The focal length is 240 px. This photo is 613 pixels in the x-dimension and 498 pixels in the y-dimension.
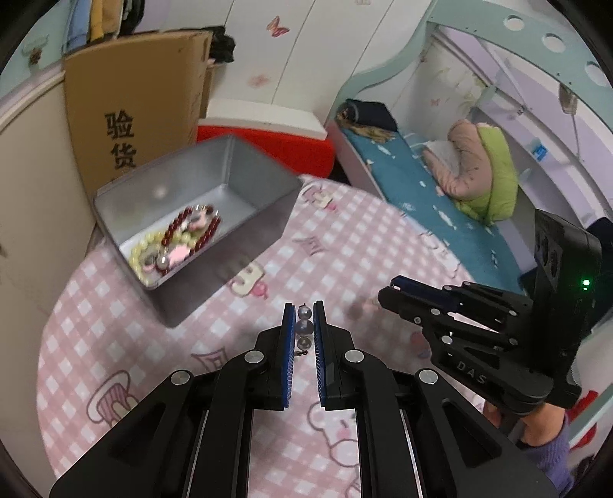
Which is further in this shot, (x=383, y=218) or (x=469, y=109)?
(x=469, y=109)

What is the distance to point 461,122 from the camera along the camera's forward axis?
3.639 feet

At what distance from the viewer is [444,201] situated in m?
1.149

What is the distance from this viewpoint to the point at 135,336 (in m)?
0.136

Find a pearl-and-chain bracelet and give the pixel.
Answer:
(304, 326)

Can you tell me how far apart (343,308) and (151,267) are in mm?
173

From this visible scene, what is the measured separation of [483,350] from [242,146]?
24.7cm

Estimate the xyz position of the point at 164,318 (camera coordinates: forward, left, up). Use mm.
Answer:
(134, 91, -42)

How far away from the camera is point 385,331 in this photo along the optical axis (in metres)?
0.211

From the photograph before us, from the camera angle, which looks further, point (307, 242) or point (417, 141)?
point (417, 141)

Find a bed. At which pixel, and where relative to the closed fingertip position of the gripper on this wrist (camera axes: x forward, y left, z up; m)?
[441, 203], offset (0.977, -0.753, 0.315)

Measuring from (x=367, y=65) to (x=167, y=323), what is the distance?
160.0 cm

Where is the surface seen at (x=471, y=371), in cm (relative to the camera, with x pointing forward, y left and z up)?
(8.8, -8.7, -6.0)

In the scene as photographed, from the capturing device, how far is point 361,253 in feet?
0.848

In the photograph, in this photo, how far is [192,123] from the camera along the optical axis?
661 millimetres

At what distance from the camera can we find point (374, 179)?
1.004 m

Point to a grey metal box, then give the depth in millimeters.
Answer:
(245,230), 153 millimeters

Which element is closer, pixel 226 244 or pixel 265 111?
pixel 226 244

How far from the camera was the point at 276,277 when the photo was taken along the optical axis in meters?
0.208

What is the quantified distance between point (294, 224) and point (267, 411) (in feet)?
0.596
